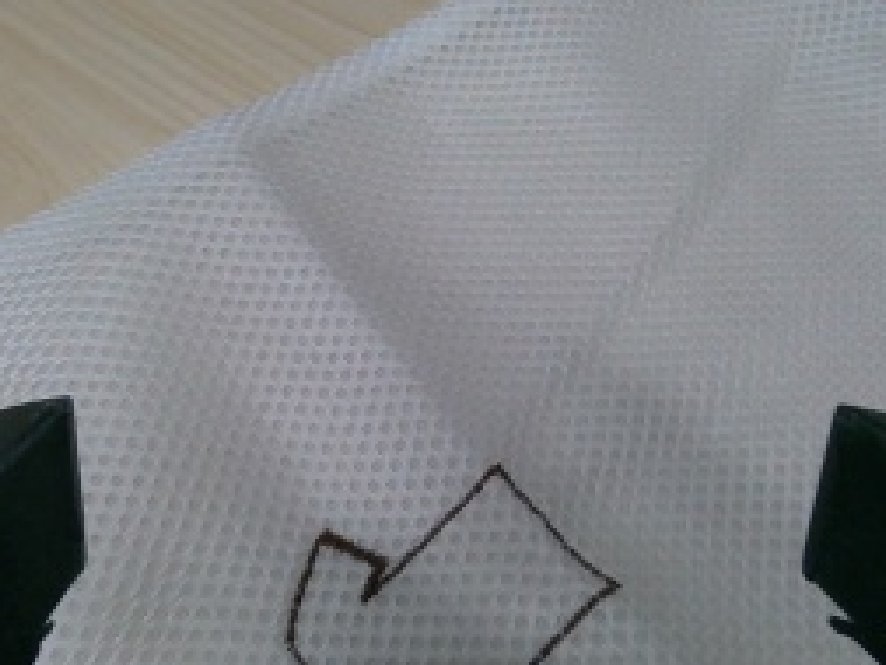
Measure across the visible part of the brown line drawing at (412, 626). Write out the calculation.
True size ≈ 5.5 cm
Opposite edges: (288, 626), (576, 626)
Size in the image = 576 - 288 = 288 px
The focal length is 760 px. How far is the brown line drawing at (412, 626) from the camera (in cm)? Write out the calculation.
Depth = focal length * true size / size in the image = 760 * 5.5 / 288 = 14.5 cm
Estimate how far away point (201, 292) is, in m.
0.175
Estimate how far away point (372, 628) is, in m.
0.147
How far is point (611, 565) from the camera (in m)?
0.150
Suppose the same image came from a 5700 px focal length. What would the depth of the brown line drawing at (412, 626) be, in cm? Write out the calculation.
Depth = focal length * true size / size in the image = 5700 * 5.5 / 288 = 108.9 cm
